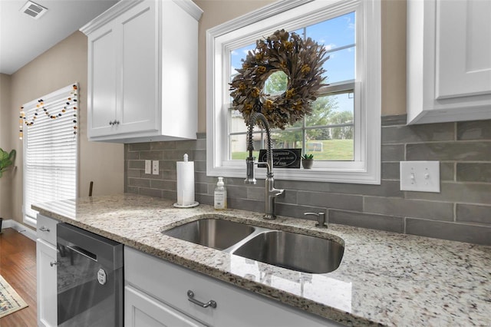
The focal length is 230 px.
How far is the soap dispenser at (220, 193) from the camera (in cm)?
147.9
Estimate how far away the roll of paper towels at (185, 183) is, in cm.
157.2
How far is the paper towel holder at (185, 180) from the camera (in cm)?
157.7
